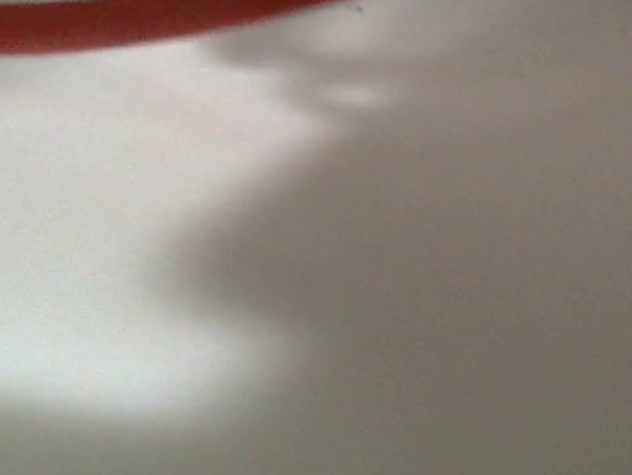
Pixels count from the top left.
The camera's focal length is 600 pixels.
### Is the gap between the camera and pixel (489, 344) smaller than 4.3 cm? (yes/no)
No.

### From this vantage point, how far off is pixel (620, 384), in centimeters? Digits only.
8.6

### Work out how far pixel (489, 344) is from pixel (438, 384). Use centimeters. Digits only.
1.0

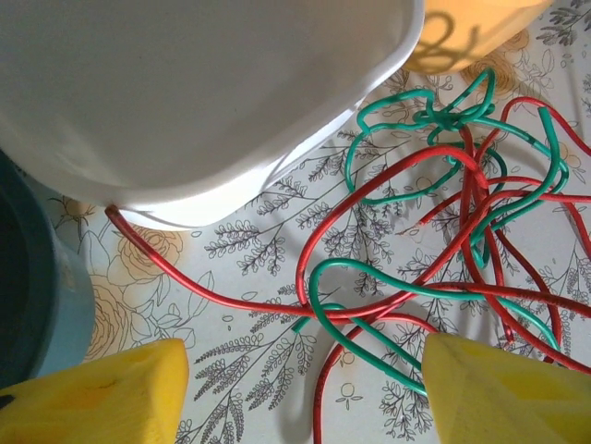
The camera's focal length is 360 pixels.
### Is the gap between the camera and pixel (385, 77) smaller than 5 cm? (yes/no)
No.

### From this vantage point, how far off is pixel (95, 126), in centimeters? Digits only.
16.8

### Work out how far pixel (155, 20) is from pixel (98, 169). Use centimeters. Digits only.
9.2

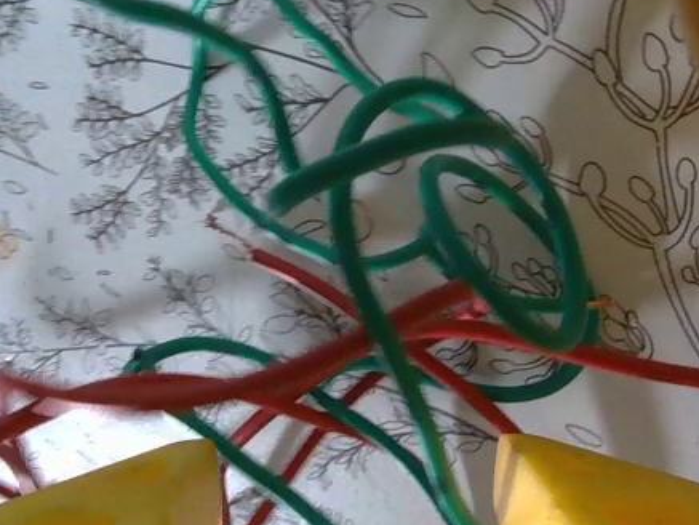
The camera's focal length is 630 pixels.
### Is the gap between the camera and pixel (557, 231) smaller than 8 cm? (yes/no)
No.

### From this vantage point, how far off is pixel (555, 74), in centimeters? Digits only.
9.7

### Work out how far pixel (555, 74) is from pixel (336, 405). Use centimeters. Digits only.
7.7

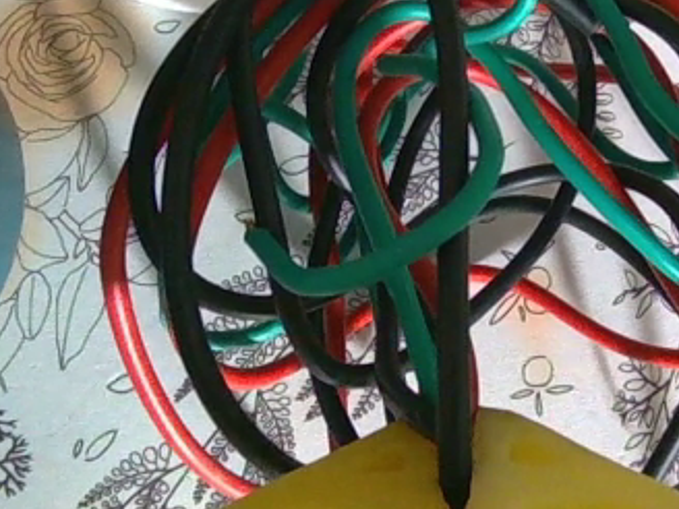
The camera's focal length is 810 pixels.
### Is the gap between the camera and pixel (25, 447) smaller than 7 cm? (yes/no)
No.

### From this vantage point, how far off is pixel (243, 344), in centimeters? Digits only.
13.9

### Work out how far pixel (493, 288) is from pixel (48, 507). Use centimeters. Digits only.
8.0

